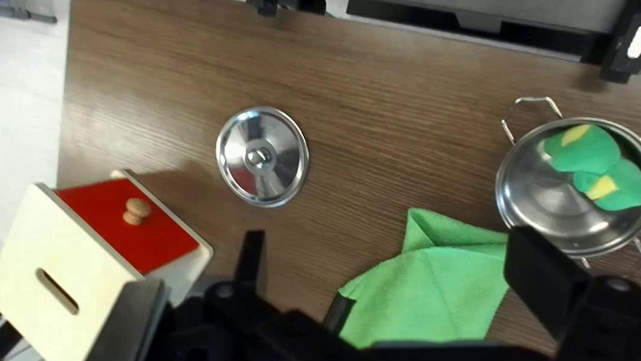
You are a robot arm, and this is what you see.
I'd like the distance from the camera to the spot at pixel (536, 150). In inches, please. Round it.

Looks like 14 inches.

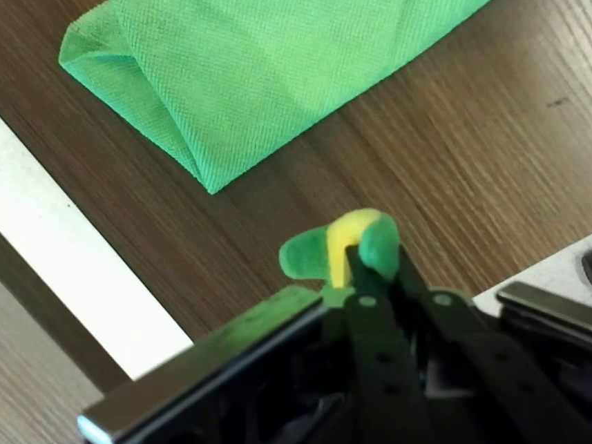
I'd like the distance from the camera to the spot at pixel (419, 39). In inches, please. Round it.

Looks like 9 inches.

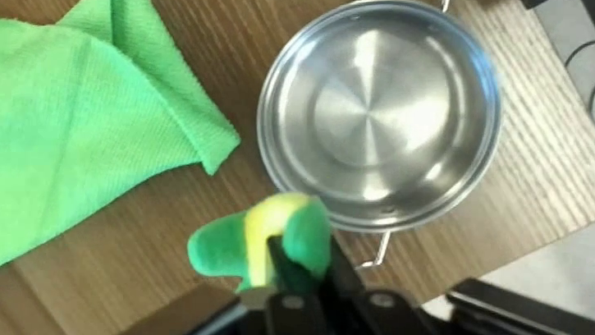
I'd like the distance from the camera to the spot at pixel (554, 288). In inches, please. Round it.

Looks like 43 inches.

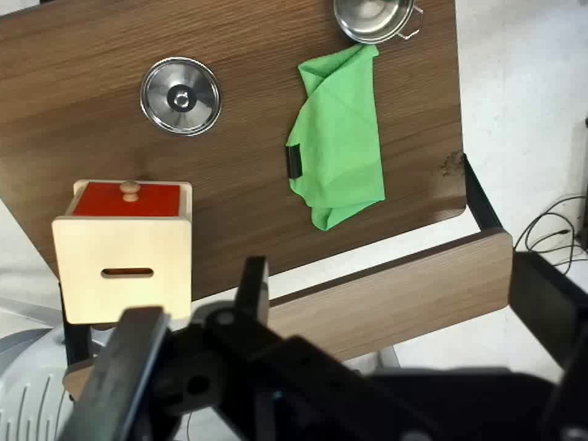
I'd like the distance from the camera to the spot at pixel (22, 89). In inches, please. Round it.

Looks like 21 inches.

